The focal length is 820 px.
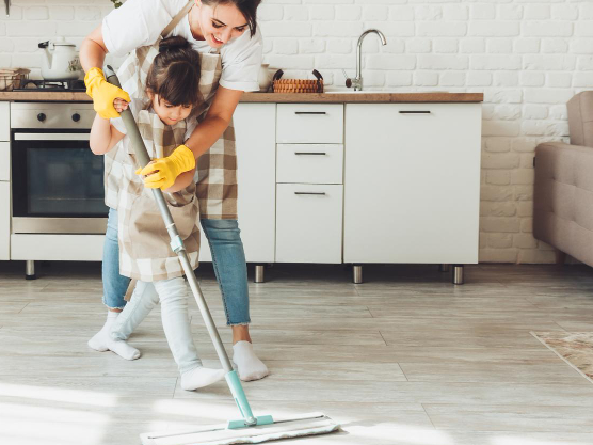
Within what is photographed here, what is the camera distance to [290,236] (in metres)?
3.43

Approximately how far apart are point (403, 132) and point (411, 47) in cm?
70

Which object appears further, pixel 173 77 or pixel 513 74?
pixel 513 74

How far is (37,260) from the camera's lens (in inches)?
136

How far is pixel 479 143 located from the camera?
3380 millimetres

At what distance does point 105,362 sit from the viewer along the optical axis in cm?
231

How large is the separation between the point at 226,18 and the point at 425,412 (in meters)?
1.03

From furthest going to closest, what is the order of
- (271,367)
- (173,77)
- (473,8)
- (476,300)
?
(473,8)
(476,300)
(271,367)
(173,77)

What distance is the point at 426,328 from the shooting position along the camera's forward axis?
278 cm

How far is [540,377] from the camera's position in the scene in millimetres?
2298

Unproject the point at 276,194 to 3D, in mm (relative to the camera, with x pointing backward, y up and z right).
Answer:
(-3400, 116, -83)

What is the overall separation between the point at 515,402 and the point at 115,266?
44.7 inches

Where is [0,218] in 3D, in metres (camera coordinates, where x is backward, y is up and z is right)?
(-3.33, 0.02, -1.24)

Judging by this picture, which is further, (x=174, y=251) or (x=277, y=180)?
(x=277, y=180)

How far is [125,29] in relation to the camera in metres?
2.00

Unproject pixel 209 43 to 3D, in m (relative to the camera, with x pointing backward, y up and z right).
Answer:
(-1.95, 0.43, -0.21)

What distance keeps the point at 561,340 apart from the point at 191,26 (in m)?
1.52

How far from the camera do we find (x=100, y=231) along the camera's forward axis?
3.36m

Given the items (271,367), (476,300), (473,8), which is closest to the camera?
(271,367)

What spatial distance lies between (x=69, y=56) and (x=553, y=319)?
7.35 feet

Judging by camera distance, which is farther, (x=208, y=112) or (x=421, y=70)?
(x=421, y=70)

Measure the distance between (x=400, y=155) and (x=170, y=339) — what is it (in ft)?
5.29

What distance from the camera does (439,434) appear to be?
1871mm
